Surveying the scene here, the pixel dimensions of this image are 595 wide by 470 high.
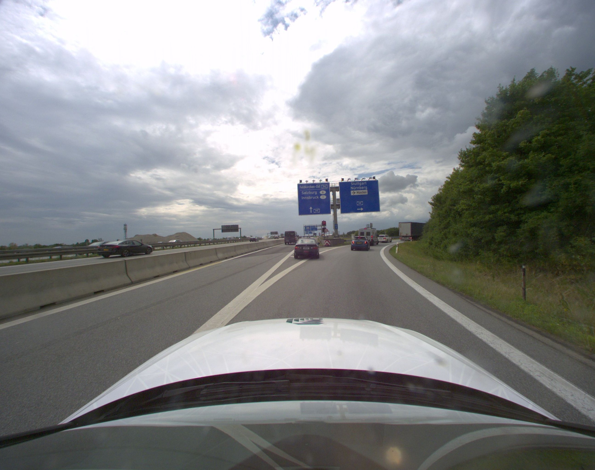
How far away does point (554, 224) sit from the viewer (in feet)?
26.1

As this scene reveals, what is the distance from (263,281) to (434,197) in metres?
17.4

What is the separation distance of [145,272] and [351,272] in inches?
311

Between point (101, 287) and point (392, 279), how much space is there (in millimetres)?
8955

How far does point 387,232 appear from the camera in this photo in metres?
70.7

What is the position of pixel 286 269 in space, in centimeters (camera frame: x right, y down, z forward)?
(-67, 160, 990)

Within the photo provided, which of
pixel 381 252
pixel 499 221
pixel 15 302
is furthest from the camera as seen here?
pixel 381 252

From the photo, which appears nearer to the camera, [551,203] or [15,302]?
[15,302]

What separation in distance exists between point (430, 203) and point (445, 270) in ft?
40.5

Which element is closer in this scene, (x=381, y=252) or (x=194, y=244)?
(x=381, y=252)

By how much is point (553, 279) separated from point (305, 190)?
34281 mm

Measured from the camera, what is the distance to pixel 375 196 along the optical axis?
3925cm

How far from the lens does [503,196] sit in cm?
1113

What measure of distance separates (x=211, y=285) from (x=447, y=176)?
21.2 meters

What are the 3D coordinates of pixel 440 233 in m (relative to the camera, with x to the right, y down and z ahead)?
(10.83, -0.05, 17.41)

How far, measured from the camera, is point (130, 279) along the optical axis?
746 cm

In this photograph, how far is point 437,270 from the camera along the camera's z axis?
29.4 feet

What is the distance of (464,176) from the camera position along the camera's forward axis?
12403 millimetres

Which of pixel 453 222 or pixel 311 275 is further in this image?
pixel 453 222

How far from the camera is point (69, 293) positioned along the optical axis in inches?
220

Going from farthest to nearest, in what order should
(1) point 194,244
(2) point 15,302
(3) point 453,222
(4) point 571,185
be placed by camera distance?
(1) point 194,244 → (3) point 453,222 → (4) point 571,185 → (2) point 15,302

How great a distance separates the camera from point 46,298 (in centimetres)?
508

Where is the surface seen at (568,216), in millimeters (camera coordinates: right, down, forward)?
(10730, -667, 8960)
